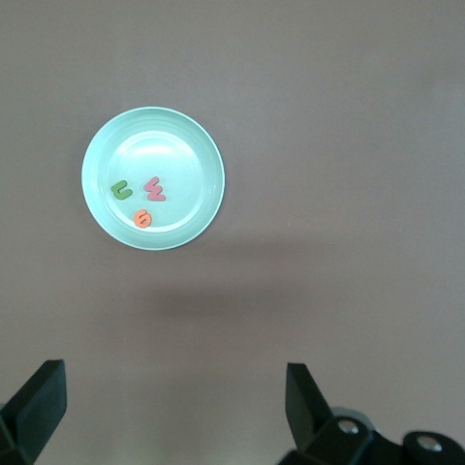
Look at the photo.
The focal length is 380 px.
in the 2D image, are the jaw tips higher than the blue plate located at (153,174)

no

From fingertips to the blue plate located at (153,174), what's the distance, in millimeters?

409

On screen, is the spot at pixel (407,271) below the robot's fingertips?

no

